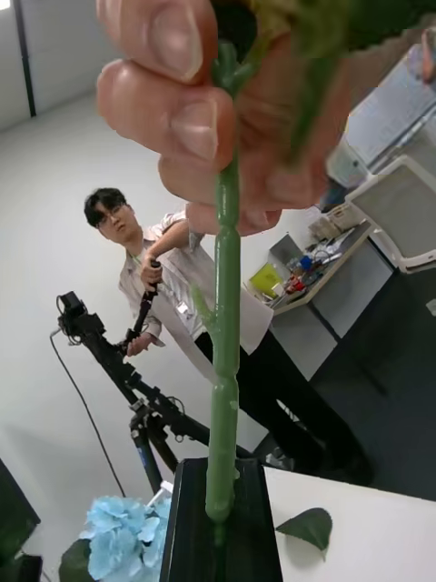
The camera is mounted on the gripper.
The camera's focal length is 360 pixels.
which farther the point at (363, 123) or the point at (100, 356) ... The point at (363, 123).
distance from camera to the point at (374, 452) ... 1.64 m.
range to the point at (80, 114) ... 2.55 m.
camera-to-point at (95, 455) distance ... 2.02 m.
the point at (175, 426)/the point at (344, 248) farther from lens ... The point at (344, 248).
